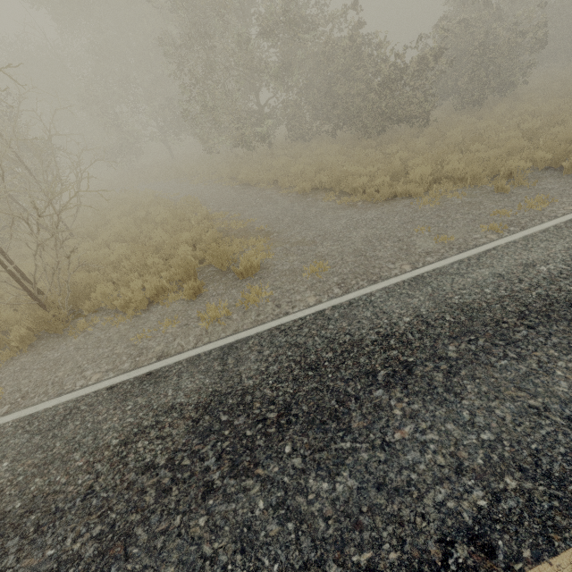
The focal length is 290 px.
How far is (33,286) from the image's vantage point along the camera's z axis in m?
6.17

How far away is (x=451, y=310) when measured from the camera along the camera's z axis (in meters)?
4.14

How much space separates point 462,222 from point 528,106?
12439 millimetres

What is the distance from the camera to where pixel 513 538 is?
6.85 feet

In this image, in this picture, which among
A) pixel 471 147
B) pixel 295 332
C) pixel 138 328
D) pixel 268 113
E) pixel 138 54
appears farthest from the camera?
pixel 138 54

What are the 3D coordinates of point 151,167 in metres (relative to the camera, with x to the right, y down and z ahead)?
(-12.34, -10.86, 26.23)

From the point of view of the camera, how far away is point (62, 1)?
18.0 m

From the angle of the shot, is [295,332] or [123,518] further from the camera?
[295,332]

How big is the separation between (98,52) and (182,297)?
2470 centimetres

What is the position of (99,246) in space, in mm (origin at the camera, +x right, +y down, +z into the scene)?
(-7009, -1496, 10758)

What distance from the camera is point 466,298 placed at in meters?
4.27

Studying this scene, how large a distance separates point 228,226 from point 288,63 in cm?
1159

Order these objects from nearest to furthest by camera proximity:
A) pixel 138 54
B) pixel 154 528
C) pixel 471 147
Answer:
1. pixel 154 528
2. pixel 471 147
3. pixel 138 54

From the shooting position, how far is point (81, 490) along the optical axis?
10.1 ft

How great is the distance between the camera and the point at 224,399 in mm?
3701

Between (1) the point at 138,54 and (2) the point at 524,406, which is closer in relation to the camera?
(2) the point at 524,406

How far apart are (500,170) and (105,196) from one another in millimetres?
21606

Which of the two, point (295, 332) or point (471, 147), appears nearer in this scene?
point (295, 332)

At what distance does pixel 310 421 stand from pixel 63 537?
8.55 ft

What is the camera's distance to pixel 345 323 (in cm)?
443

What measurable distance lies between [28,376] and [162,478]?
13.8ft

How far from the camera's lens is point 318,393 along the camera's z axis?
136 inches

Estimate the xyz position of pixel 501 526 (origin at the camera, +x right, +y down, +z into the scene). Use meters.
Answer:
(1.62, 1.81, 2.15)
